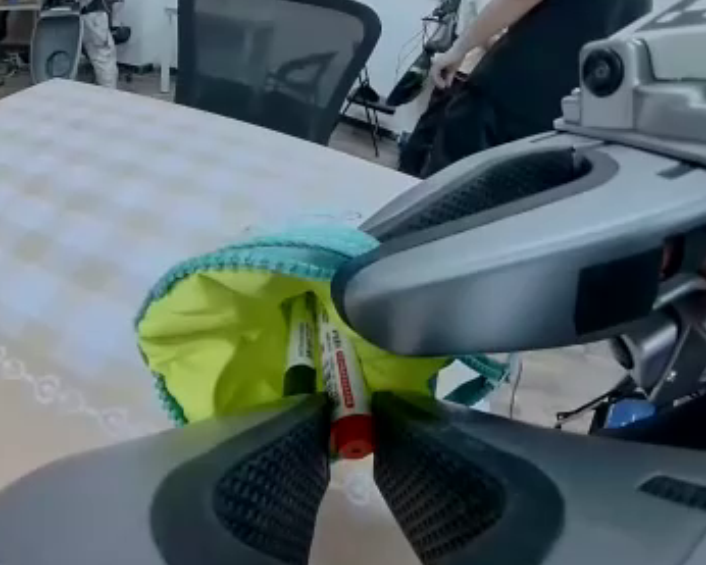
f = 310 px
Q1. Along the viewing direction, how far away is the table at pixel 143,186? Give it in millimeters. No need to be exact. Say it as you would aloud.
A1. two hundred eighty-four millimetres

Q2. Find the depth of the spot at 209,31. Give it in millimeters. No need to be exact. Say it as you would aloud.
A2. five hundred seventy-seven millimetres

Q3. The spot at 207,1 — depth? Give it in millimeters. No need to be exact. Say it as you would aloud.
A3. five hundred twenty-eight millimetres

Q4. Of the spot at 121,229 and the spot at 321,284, which one is farther from the camera?
A4. the spot at 121,229

Q5. camera to the spot at 276,52 distance pls
Give it in millimeters. No need to be exact. Say it as you would aloud.
A5. six hundred thirty-five millimetres

Q6. the camera and the spot at 490,276 more than 40 millimetres apart? Reply YES or NO.
A6. YES

Q7. Determine the distance from the table at pixel 143,186 to the spot at 207,1. Give it in millimeters. No need to be exact. Say it as you would aloud.
A7. six hundred forty-seven millimetres

Q8. The spot at 125,435 is less than 90 millimetres from camera, true? Reply YES or NO.
A8. NO

